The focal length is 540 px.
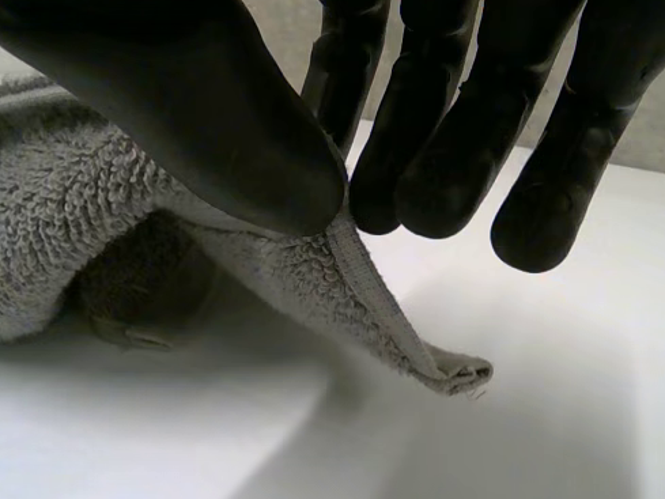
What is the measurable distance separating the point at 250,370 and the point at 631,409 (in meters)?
0.133

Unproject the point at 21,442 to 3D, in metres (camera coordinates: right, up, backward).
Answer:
(-0.089, -0.056, -0.156)

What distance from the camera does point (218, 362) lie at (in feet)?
0.620

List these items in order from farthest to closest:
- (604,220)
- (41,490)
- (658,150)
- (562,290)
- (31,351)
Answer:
(658,150), (604,220), (562,290), (31,351), (41,490)

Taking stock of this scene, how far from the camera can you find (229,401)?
0.172 m

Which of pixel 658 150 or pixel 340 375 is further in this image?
pixel 658 150

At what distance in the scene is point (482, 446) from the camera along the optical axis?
0.522ft

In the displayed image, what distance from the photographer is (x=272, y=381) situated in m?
0.181

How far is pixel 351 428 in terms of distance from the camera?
163 millimetres

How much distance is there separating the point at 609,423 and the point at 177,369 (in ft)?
0.485

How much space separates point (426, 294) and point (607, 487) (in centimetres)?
12.3

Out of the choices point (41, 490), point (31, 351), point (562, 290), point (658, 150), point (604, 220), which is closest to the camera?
point (41, 490)

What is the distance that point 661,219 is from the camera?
406 mm

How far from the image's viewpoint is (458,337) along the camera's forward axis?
0.724ft

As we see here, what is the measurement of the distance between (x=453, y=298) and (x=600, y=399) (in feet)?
0.278

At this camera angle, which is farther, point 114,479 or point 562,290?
point 562,290

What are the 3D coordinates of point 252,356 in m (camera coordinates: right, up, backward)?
(-0.028, -0.038, -0.192)

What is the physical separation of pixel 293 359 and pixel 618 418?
0.114 m

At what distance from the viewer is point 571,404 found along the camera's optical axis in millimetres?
179

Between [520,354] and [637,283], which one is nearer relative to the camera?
[520,354]

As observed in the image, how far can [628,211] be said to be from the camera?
0.421m

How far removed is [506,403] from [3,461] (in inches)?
6.05

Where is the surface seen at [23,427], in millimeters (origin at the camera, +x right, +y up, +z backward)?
(-92, -53, -162)
